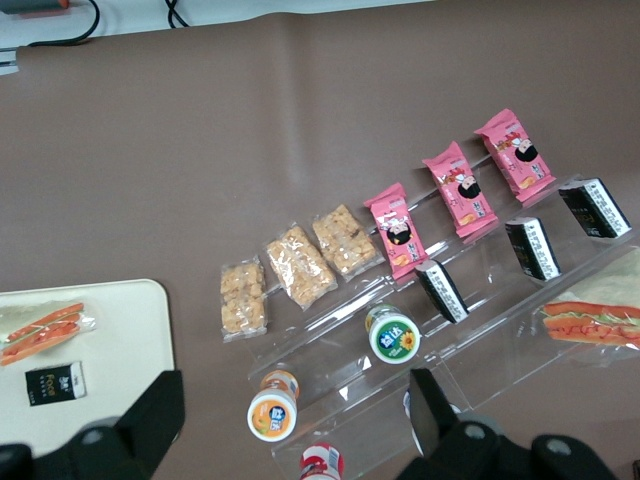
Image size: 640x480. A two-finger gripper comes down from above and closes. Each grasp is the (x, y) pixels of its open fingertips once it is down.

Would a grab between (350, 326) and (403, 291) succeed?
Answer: No

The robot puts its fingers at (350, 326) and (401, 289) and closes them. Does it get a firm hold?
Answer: No

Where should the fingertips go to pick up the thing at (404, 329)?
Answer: [[364, 349], [418, 316]]

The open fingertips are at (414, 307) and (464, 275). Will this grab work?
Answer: Yes

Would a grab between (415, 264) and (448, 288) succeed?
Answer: No

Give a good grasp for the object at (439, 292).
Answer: [[420, 299], [456, 279]]

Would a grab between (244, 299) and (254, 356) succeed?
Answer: No

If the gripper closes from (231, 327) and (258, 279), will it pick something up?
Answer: No

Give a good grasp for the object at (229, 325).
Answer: [[216, 303], [272, 294]]

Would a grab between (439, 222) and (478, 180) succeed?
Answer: Yes

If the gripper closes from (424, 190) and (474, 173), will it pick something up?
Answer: Yes

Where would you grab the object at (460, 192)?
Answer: [[431, 212], [485, 186]]

